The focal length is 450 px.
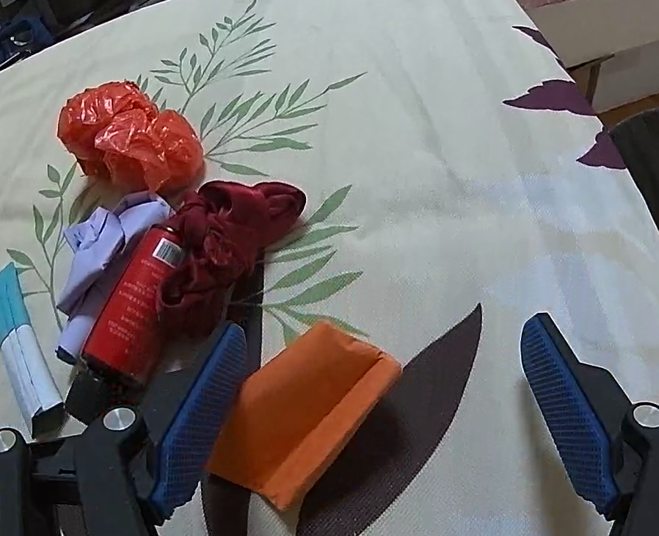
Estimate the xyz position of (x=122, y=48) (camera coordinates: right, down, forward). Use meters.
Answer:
(-0.167, -0.163, 0.295)

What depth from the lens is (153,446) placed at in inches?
2.96

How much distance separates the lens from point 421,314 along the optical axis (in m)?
0.137

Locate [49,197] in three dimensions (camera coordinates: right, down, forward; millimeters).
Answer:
(-151, -32, 206)

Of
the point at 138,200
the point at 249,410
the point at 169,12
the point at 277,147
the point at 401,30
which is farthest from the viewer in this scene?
the point at 169,12

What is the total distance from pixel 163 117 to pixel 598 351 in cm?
18.3

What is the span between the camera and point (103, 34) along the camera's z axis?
1.073 ft

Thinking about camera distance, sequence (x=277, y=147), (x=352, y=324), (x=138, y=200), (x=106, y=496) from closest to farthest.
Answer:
(x=106, y=496), (x=352, y=324), (x=138, y=200), (x=277, y=147)

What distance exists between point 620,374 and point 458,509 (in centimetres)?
6.3

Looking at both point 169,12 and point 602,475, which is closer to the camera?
point 602,475

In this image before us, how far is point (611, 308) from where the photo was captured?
0.415 ft

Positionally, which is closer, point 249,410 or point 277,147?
point 249,410

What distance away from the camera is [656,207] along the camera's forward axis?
0.858 feet

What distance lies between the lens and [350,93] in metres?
0.202

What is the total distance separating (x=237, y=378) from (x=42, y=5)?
2.848 metres

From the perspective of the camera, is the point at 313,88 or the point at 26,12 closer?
the point at 313,88

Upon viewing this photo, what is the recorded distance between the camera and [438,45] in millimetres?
215

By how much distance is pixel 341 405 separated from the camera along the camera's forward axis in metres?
0.111

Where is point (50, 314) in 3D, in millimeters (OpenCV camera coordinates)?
(-118, 23, 164)

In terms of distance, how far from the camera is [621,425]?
6.8cm

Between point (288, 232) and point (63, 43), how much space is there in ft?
1.215

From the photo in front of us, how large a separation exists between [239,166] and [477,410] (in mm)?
134
